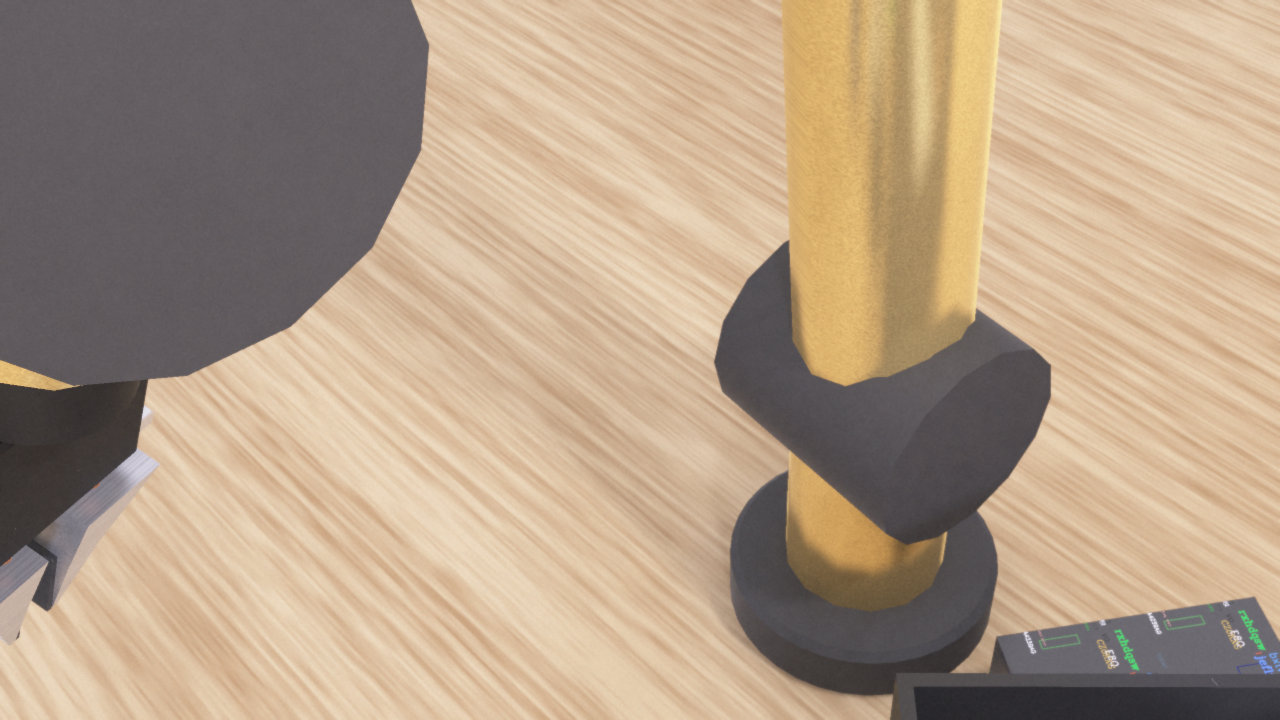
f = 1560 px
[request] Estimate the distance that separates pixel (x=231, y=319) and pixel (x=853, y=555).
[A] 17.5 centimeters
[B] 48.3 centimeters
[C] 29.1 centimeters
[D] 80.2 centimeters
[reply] [B] 48.3 centimeters
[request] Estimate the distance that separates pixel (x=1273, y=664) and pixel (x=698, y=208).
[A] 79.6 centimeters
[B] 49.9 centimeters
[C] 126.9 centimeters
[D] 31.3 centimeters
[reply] [B] 49.9 centimeters
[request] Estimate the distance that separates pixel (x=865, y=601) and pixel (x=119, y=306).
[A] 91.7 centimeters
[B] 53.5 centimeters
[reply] [B] 53.5 centimeters
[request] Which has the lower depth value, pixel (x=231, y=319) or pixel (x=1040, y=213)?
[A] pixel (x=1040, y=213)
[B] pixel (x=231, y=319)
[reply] [B] pixel (x=231, y=319)
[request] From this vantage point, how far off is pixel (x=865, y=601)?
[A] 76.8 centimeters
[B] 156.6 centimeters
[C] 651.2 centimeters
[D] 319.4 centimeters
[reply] [A] 76.8 centimeters
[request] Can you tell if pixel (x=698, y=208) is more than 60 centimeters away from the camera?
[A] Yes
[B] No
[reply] [A] Yes
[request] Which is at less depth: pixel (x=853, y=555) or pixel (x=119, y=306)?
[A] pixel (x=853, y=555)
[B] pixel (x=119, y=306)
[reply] [B] pixel (x=119, y=306)
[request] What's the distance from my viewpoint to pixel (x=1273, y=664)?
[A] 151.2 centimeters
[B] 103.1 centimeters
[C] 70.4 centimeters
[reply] [C] 70.4 centimeters
